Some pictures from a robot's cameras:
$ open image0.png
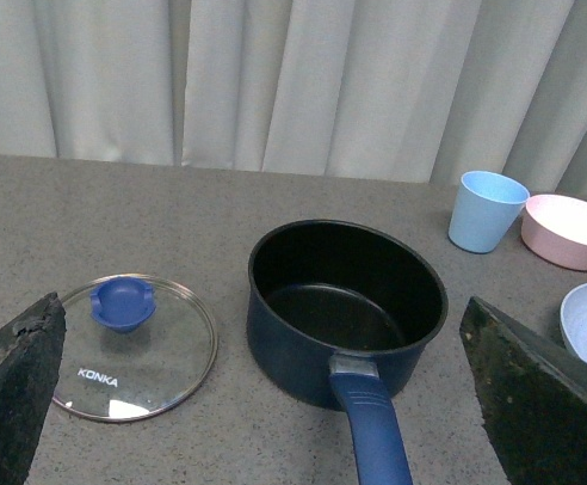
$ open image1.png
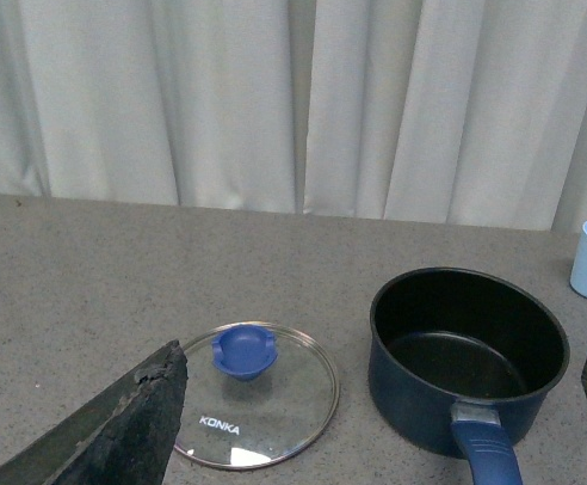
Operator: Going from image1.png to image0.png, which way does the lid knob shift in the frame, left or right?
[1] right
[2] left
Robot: [2]
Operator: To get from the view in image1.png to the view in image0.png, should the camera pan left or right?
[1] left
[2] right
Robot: [2]
